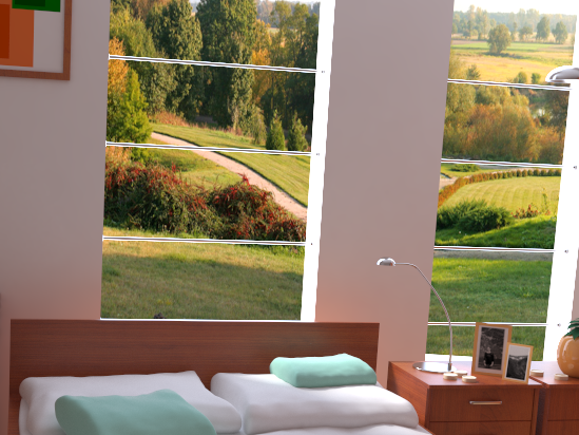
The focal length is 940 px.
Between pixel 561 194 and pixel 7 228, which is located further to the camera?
pixel 561 194

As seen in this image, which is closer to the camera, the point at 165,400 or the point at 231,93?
the point at 165,400

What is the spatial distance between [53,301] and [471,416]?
5.39 ft

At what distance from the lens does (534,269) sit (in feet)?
19.9

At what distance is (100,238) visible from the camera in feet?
11.9

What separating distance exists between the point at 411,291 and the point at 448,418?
79 centimetres

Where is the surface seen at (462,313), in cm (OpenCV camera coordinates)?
(111, 62, 611)

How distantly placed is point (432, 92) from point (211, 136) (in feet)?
7.08

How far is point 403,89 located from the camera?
12.9 feet

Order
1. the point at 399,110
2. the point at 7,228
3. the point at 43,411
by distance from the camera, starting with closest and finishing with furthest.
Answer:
the point at 43,411
the point at 7,228
the point at 399,110

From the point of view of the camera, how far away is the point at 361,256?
12.9ft

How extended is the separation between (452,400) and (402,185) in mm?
1011

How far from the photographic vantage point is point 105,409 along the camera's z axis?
269 cm

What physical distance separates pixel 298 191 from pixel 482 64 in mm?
1377

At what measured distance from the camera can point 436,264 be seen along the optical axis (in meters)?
6.09

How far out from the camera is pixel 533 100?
6011mm

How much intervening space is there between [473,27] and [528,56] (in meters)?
0.39

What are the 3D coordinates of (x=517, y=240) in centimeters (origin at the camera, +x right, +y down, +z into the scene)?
(144, 15, 607)

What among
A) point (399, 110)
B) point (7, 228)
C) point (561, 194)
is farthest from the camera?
point (561, 194)

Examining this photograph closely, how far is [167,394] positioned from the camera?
114 inches

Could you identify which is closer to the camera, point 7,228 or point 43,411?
point 43,411

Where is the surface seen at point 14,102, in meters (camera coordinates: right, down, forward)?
(-1.04, -0.43, 3.51)

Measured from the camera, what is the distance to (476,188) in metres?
6.06
